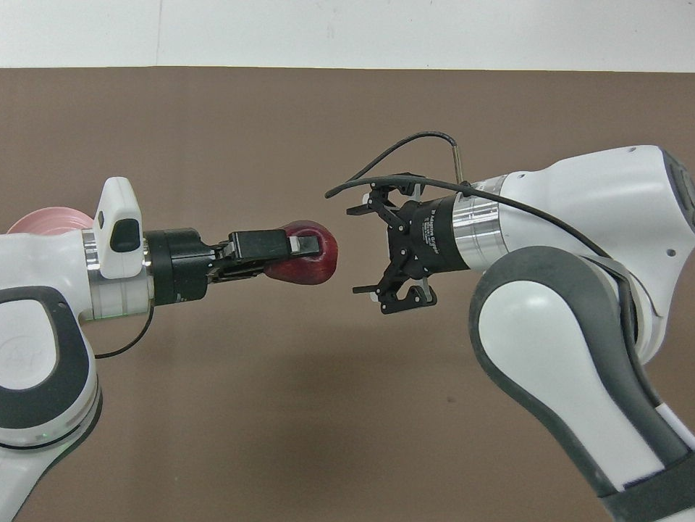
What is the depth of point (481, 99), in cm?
92.6
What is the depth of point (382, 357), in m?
0.86
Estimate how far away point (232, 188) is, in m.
0.90
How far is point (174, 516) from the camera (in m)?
0.82
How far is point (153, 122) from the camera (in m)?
0.91
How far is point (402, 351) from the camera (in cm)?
85.5
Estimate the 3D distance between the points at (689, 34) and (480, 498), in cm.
94.4
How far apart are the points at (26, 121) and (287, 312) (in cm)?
60.8
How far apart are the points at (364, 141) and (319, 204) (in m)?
0.15
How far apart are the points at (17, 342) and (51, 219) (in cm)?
58.6
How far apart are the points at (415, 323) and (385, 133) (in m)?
0.35
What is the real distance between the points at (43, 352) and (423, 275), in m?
0.35
